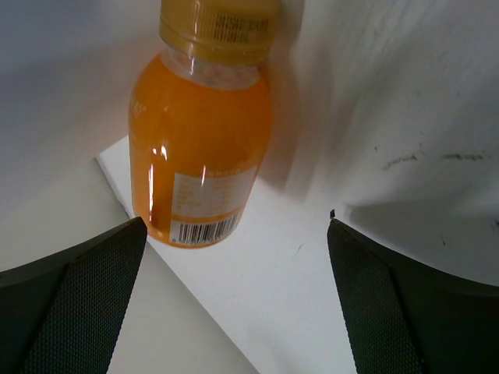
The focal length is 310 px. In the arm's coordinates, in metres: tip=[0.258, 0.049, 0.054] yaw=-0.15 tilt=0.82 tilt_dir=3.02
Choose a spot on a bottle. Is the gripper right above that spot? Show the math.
Bottle: at (199, 122)
Spot straight below the gripper: (236, 225)
Gap right in the picture ≈ -0.014 m
Gap up in the picture ≈ 0.055 m
Picture right, in the arm's axes = (cos(yaw), sin(yaw)) = (cos(-0.15), sin(-0.15)) = (0.989, -0.149)
Picture up, in the arm's axes = (-sin(yaw), cos(yaw)) = (0.149, 0.989)
Move = gap right × picture right + gap up × picture up = -0.014 × (0.989, -0.149) + 0.055 × (0.149, 0.989) = (-0.006, 0.056) m
Goal = tip + move = (0.258, 0.049) + (-0.006, 0.056) = (0.252, 0.105) m
Distance to move = √((-0.006)² + 0.056²) = 0.056 m
Lined up (within 0.02 m)? 0.056 ≥ 0.02, so no
